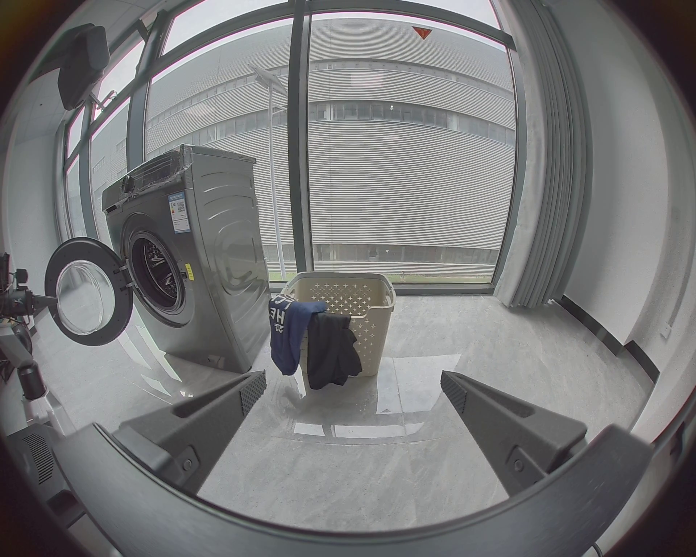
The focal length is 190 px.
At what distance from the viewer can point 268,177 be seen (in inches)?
40.60

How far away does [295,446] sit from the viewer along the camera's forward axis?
1.474 ft

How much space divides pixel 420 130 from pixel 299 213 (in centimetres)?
88.2

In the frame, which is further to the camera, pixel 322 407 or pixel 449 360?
pixel 449 360

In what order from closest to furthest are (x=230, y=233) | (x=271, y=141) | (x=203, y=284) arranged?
(x=203, y=284) < (x=230, y=233) < (x=271, y=141)

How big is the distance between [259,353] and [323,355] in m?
0.42

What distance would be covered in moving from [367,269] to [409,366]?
73.1 cm

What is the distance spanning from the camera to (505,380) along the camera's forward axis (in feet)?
1.99

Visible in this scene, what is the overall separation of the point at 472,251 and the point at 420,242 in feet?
1.44

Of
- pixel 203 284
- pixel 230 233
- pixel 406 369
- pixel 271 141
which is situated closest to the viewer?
pixel 203 284

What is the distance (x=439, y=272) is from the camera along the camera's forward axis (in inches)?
51.95

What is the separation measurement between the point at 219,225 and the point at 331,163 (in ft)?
2.56

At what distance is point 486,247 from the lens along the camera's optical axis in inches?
48.14

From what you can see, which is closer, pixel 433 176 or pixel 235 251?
pixel 235 251

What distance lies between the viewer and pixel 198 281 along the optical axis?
0.48 meters

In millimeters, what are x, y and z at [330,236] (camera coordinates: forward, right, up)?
(1219, -115, 274)

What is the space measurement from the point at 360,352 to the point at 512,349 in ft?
2.76

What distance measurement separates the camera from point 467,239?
1200mm

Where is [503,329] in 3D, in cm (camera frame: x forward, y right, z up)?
(90.3, 92.6, -30.8)

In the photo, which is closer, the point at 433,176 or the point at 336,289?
the point at 336,289

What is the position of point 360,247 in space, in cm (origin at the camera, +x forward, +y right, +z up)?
(124.9, 8.4, 20.4)

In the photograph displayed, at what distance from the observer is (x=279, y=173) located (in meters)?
1.02

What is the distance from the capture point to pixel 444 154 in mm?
964
